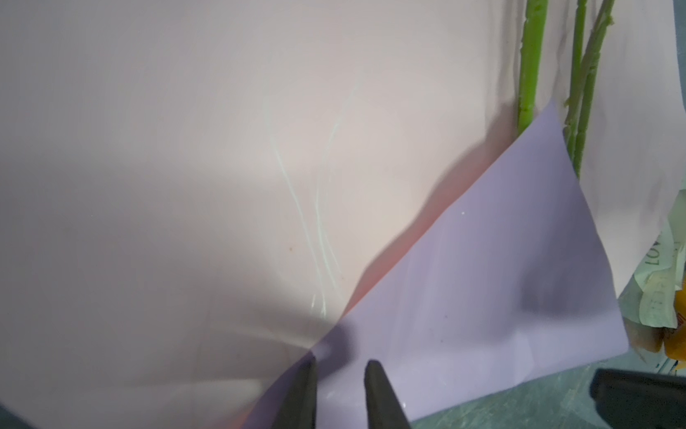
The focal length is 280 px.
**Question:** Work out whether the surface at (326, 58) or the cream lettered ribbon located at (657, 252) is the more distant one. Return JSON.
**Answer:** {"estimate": "cream lettered ribbon located at (657, 252)"}

